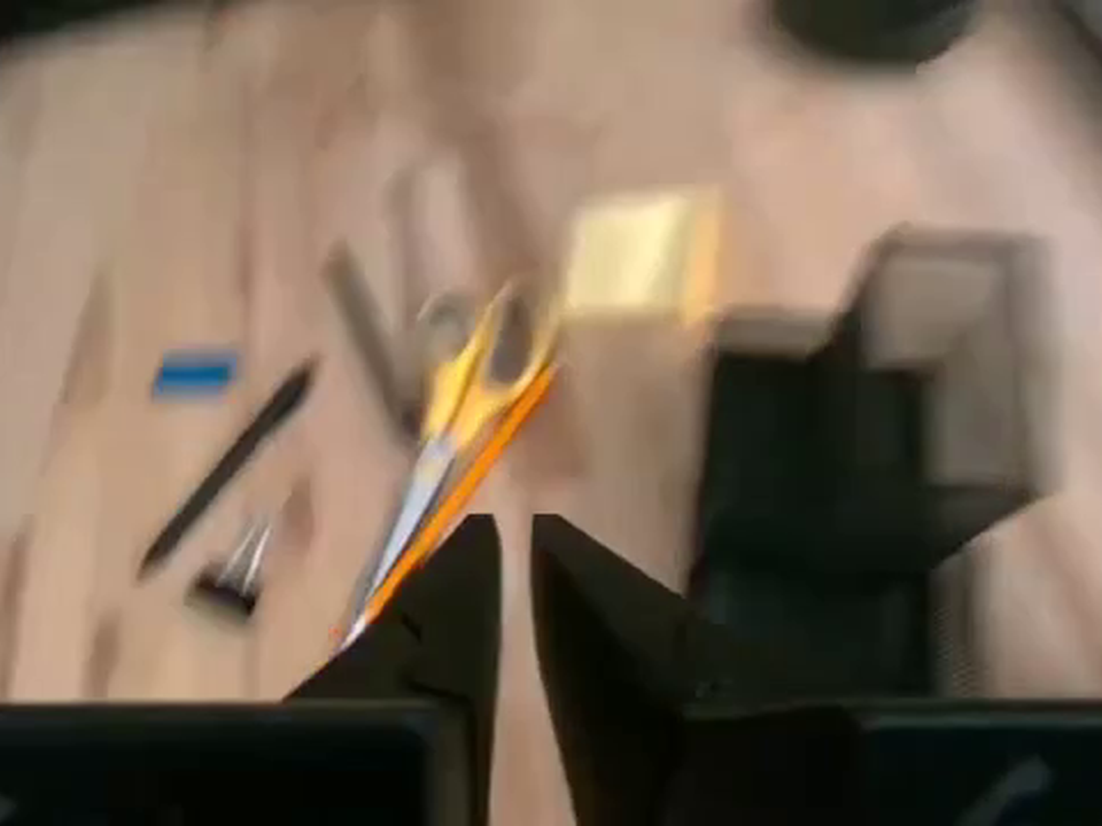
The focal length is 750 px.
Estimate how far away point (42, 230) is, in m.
0.504
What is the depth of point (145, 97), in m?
0.548
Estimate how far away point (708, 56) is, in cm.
47.0
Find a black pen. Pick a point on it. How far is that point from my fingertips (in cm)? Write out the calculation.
Where the fingertips would meet: at (524, 541), depth ~ 10.9 cm
Black pen: at (292, 388), depth ~ 41.1 cm
Forward = object depth - fingertip depth = 41.1 - 10.9 = 30.2 cm
Right of the fingertips ~ -9.8 cm
Down from the fingertips ~ -3.2 cm
Distance = sqrt(forward**2 + right**2 + down**2) = sqrt(30.2**2 + (-9.8)**2 + (-3.2)**2) = 31.9 cm
